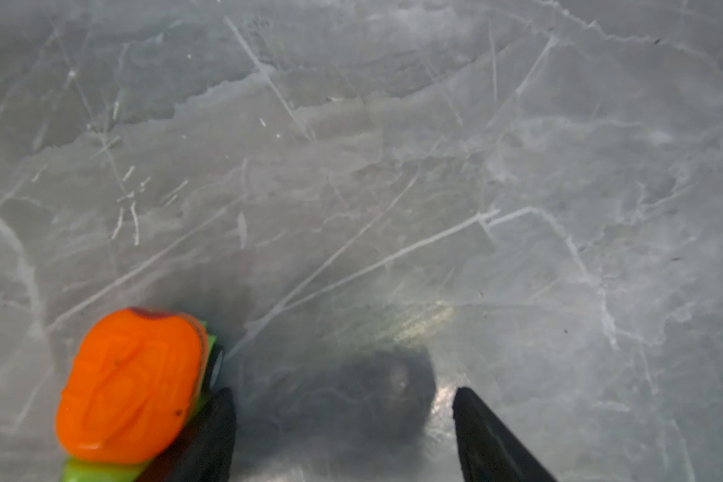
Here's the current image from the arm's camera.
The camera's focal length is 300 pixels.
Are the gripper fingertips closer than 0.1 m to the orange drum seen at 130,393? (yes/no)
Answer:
yes
